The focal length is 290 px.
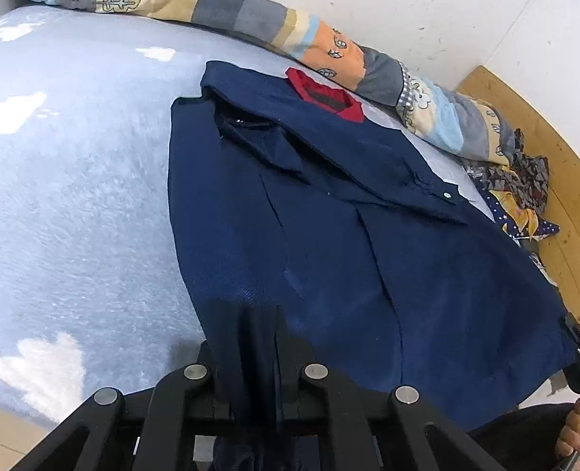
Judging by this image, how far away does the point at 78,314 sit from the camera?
0.513 ft

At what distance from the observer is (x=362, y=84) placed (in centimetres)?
72.7

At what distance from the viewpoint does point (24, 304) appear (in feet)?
0.446

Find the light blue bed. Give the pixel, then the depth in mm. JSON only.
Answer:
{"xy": [21, 205], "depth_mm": 164}

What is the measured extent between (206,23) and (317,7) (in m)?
0.670

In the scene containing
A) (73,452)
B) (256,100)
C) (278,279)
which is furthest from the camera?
(256,100)

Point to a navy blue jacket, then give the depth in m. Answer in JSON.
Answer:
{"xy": [354, 224], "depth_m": 0.325}

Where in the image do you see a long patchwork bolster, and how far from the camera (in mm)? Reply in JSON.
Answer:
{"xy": [259, 20], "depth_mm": 592}

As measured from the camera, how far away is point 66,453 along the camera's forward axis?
0.038m

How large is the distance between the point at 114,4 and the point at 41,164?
0.631m

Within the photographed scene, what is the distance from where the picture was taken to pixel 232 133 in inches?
12.31

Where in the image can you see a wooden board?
(568, 186)

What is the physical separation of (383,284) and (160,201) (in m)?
0.229

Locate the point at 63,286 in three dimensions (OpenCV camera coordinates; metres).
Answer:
(-0.157, 0.036, 0.159)

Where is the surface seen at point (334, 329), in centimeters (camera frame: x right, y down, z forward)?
(3.8, 7.8, 23.4)

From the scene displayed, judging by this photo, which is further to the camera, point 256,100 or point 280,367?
point 256,100

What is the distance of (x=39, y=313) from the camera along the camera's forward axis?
0.461ft

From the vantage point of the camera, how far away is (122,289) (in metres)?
0.182

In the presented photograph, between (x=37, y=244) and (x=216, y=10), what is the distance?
0.696 metres

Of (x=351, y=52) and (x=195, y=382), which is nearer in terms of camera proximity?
(x=195, y=382)

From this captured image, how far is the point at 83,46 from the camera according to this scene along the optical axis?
1.149ft
